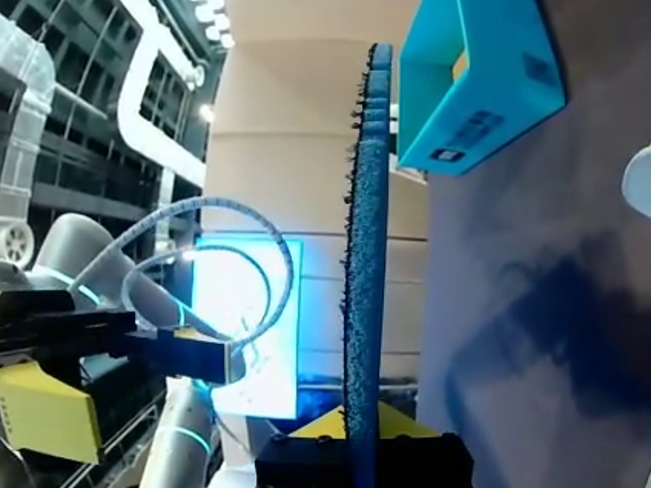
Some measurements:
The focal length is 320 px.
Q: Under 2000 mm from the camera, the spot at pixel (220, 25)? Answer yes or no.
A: No
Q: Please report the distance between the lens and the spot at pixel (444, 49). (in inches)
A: Around 24.0 in
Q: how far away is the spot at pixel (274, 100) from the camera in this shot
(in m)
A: Around 2.003 m
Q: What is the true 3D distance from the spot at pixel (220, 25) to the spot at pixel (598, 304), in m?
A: Around 6.296 m
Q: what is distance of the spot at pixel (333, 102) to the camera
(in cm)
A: Around 200.3 cm
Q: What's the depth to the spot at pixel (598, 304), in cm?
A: Around 24.0 cm
